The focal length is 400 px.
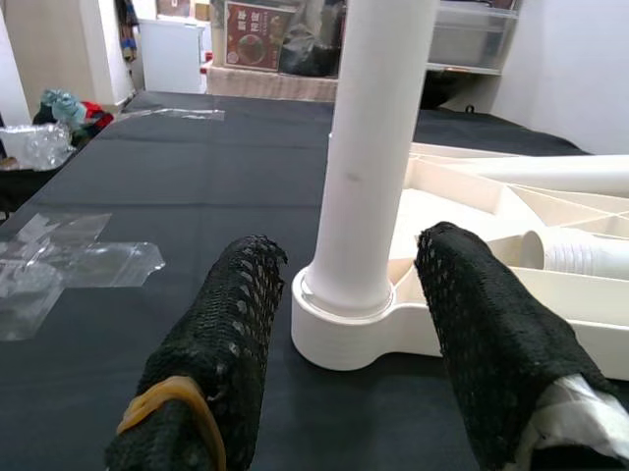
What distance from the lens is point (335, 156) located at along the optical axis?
0.562 feet

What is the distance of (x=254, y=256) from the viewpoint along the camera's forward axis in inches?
3.40

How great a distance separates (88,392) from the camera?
0.599 ft

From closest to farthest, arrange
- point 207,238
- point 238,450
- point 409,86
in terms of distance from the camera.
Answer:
1. point 238,450
2. point 409,86
3. point 207,238

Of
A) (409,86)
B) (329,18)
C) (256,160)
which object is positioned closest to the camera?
(409,86)

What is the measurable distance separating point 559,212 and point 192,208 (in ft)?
1.082

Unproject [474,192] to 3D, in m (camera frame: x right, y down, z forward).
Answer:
(0.169, -0.040, 0.415)

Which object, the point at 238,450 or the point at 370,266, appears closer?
the point at 238,450

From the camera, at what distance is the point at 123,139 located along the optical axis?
507 millimetres

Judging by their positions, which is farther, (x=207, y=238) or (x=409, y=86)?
(x=207, y=238)

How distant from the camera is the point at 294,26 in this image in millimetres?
1130

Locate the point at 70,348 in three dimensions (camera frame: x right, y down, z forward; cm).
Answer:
(-12.5, 6.1, 20.3)

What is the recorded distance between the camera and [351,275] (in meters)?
0.188

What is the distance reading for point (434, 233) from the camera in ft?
0.315

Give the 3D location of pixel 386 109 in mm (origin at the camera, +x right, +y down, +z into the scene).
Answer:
(29, -47, 154)

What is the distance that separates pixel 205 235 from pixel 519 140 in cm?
68.3

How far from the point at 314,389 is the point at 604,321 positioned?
16.9 centimetres

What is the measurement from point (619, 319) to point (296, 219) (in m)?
0.239

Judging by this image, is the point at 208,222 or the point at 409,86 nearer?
the point at 409,86

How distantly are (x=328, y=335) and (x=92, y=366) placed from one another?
0.117 metres

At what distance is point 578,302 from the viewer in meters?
0.223

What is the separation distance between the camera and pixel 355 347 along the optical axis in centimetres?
19.7

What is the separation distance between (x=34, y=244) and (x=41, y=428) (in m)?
0.161
